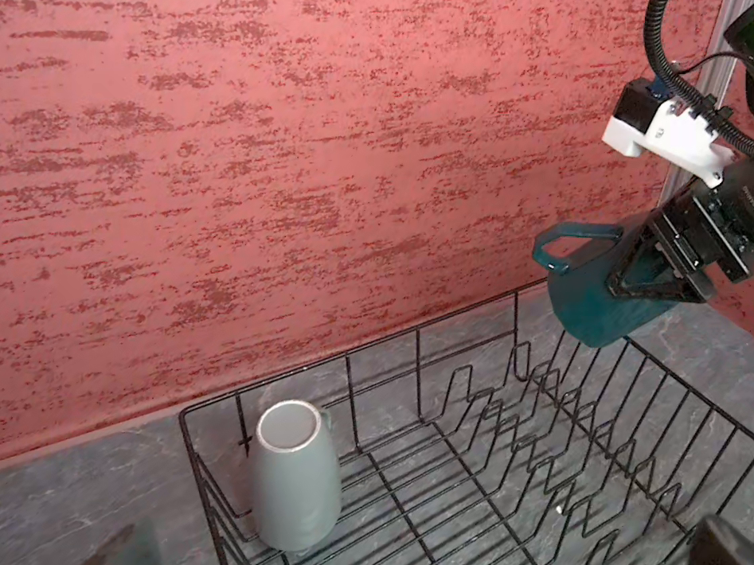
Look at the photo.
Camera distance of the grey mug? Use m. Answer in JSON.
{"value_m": 0.439}
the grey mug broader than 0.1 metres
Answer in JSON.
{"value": false}
